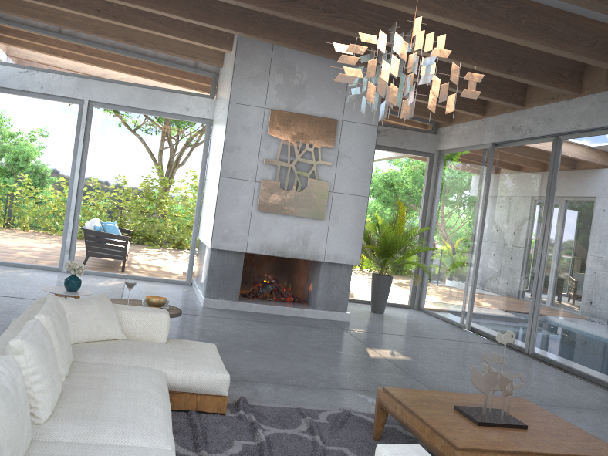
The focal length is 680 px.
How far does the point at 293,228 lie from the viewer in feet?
29.8

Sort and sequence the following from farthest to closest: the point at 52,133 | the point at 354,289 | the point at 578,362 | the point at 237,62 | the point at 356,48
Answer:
the point at 354,289 > the point at 52,133 > the point at 237,62 > the point at 578,362 > the point at 356,48

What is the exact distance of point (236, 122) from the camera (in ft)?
29.0

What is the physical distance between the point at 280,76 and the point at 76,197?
385cm

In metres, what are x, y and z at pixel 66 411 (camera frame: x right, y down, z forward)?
(-1.10, 0.85, 3.15)

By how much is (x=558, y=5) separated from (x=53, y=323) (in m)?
5.36

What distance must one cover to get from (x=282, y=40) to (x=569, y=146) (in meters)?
3.69

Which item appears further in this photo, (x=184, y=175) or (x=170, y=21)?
(x=184, y=175)

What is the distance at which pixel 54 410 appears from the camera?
3143mm

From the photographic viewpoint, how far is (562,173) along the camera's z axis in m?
8.39

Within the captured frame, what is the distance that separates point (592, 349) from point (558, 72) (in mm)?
3094

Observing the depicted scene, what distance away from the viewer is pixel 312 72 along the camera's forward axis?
29.7ft

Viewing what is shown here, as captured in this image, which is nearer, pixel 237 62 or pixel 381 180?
pixel 237 62

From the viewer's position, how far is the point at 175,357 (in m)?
4.53

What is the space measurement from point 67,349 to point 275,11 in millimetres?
4582

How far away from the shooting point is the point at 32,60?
10.2 metres

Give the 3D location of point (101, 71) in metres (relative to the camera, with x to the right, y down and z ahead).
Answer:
(-3.14, -2.43, 10.48)

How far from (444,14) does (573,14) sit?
131 cm

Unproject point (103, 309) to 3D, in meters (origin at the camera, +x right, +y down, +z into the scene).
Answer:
(-1.41, 0.58, 4.77)

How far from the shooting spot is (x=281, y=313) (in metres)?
9.11

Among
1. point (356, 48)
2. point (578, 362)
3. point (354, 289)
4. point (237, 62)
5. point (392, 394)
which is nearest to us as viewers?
point (356, 48)

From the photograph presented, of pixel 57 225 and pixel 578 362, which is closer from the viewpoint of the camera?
pixel 578 362

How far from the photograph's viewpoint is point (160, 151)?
10.7 meters
